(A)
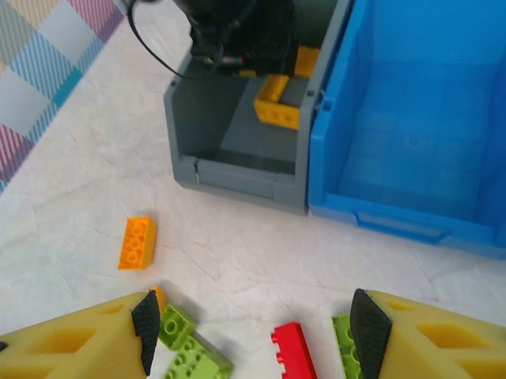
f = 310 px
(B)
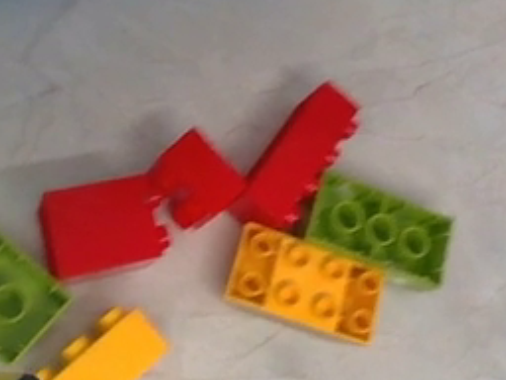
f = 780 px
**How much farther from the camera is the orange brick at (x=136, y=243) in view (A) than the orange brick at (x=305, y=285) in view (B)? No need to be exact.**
0.06m

